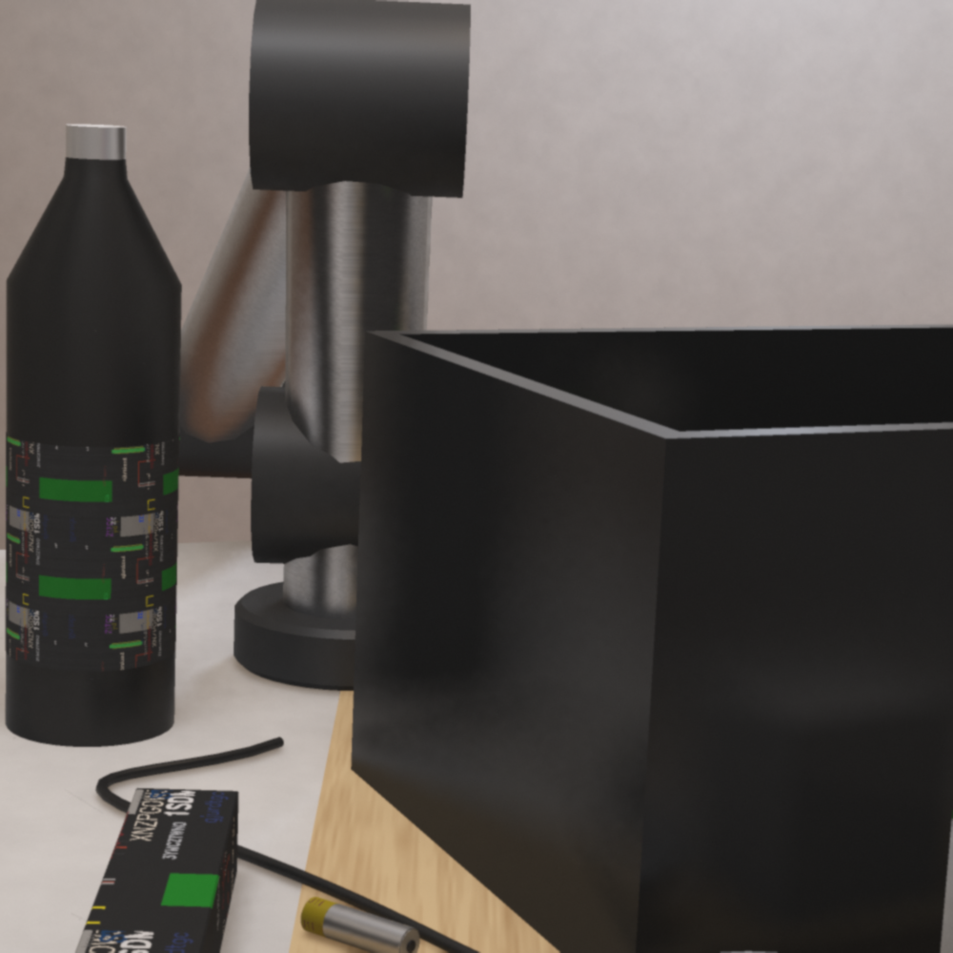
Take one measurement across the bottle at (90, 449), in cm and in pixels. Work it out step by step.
True size ≈ 31.3 cm
Opposite edges: (86, 746), (96, 125)
Apparent size = sqrt((96 - 86)^2 + (746 - 125)^2) = 621 px
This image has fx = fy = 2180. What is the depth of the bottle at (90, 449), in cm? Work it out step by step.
Distance from the camera = focal length * true size / apparent size = 2180 * 31.3 / 621 = 109.9 cm
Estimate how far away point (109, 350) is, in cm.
107.5
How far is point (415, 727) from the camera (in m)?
1.009
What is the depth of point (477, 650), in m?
0.939
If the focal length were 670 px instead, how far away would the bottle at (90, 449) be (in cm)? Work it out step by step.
Distance from the camera = focal length * true size / apparent size = 670 * 31.3 / 621 = 33.8 cm
